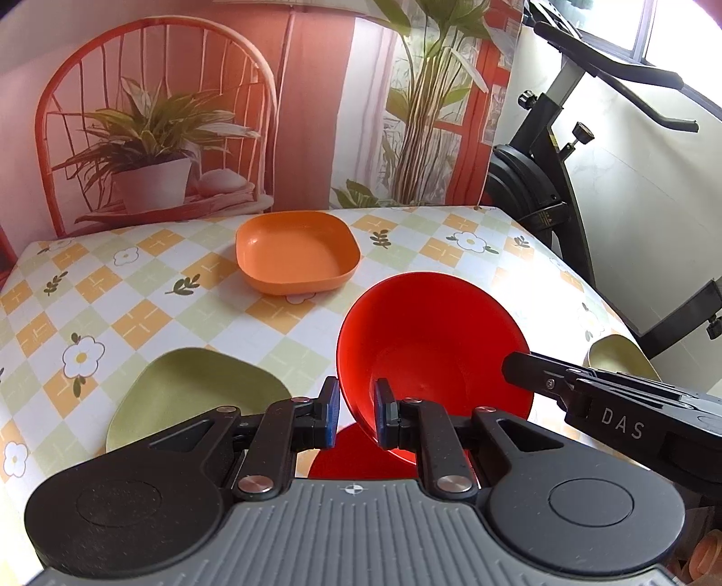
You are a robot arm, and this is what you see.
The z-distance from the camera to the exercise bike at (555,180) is sixty-eight centimetres.
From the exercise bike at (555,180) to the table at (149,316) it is eighty-six centimetres.
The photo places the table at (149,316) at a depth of thirty-three centimetres.
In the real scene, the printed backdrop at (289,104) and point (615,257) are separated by ninety-nine centimetres, point to point.
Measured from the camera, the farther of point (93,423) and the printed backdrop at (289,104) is the printed backdrop at (289,104).
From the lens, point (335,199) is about sixty-six centimetres away.
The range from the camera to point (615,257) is eighty-one centimetres.
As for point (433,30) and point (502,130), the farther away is point (502,130).
